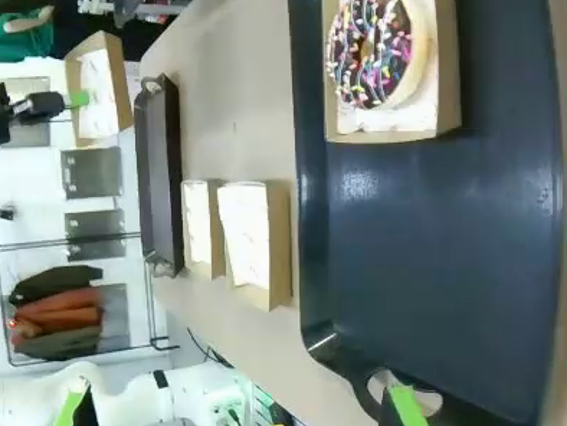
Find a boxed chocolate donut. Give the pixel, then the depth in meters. column 383, row 42, 0.35 m
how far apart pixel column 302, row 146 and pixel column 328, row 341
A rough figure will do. 0.19 m.
